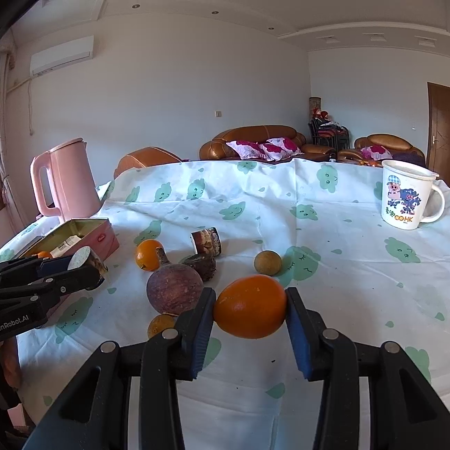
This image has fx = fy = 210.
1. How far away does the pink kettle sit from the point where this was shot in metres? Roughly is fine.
0.38
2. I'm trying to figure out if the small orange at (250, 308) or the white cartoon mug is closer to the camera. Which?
small orange
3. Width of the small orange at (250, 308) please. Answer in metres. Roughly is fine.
0.04
